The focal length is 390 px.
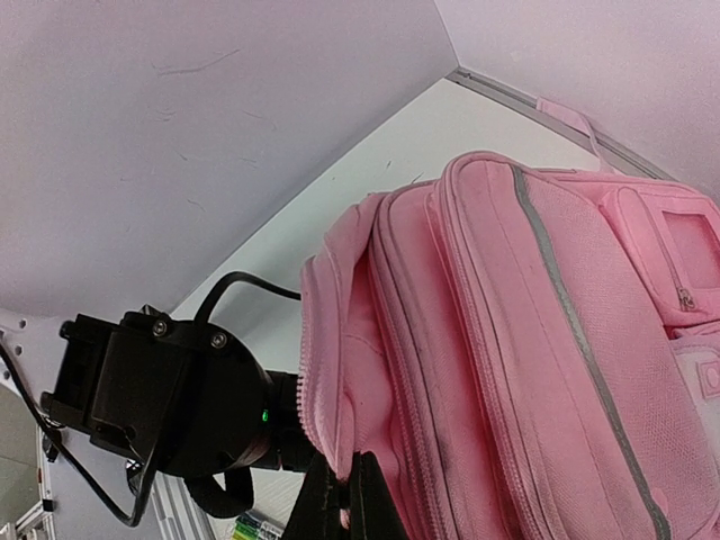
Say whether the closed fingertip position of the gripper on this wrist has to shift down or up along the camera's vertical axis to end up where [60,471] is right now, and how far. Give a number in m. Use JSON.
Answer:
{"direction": "down", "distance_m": 0.396}

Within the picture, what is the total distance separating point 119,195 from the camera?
518 mm

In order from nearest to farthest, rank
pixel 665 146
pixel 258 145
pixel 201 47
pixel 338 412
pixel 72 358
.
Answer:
pixel 338 412
pixel 72 358
pixel 665 146
pixel 201 47
pixel 258 145

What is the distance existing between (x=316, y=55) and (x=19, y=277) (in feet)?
2.02

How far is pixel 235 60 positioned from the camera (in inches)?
18.97

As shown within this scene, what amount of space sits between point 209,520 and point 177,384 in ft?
1.47

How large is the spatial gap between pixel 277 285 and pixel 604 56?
546mm

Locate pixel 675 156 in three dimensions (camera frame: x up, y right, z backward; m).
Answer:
(0.138, 0.391, -0.342)

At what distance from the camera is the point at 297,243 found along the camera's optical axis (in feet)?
1.95

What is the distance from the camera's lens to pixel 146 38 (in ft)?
1.31

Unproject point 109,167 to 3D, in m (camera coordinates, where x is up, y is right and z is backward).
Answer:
(0.154, -0.359, -0.485)

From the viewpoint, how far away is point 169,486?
470 millimetres

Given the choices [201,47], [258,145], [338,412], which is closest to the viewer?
[338,412]

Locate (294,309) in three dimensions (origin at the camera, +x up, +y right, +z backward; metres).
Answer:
(-0.054, -0.080, -0.534)

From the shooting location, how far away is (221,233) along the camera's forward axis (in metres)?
0.65

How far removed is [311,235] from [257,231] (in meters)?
0.12

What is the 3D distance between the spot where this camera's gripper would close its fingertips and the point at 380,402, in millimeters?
43

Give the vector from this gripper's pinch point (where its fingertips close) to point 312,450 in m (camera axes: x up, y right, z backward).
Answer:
(-0.038, -0.022, -0.084)

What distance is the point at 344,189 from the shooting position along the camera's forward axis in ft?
1.99

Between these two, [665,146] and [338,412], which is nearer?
[338,412]

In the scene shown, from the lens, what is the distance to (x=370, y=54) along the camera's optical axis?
57.1 cm

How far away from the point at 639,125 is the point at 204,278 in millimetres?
742

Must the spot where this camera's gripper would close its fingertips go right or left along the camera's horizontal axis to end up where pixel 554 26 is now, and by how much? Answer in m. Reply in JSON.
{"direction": "right", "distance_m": 0.255}

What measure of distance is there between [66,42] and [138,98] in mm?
137

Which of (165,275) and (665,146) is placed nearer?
(665,146)

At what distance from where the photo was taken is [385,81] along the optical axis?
24.20 inches

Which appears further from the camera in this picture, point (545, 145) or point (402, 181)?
point (402, 181)
